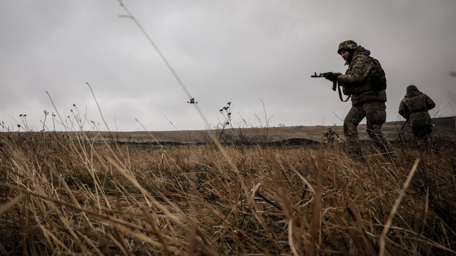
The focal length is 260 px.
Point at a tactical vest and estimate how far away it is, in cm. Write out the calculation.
Location: (368, 81)
Edges: (343, 92), (384, 71)
Span in pixels = √((384 - 343)² + (92 - 71)²) = 46 px
Real span ≈ 66.3 cm
Depth = focal length × real span / span in pixels = 260 × 66.3 / 46 = 374.7 cm
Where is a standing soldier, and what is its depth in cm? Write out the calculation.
Location: (363, 96)
Edges: (353, 41), (382, 152)
Span in pixels = √((382 - 353)² + (152 - 41)²) = 115 px
Real span ≈ 165.7 cm
Depth = focal length × real span / span in pixels = 260 × 165.7 / 115 = 374.6 cm
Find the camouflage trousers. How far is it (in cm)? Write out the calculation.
Location: (372, 126)
Edges: (361, 156), (368, 101)
Span in pixels = √((368 - 361)² + (156 - 101)²) = 55 px
Real span ≈ 78.3 cm
Depth = focal length × real span / span in pixels = 260 × 78.3 / 55 = 370.1 cm
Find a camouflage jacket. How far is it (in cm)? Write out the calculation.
Location: (361, 77)
Edges: (358, 46), (365, 100)
Span in pixels = √((365 - 358)² + (100 - 46)²) = 54 px
Real span ≈ 79.4 cm
Depth = focal length × real span / span in pixels = 260 × 79.4 / 54 = 382.3 cm
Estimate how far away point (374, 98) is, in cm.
361.9
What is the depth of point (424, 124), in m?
5.19
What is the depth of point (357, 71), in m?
3.70
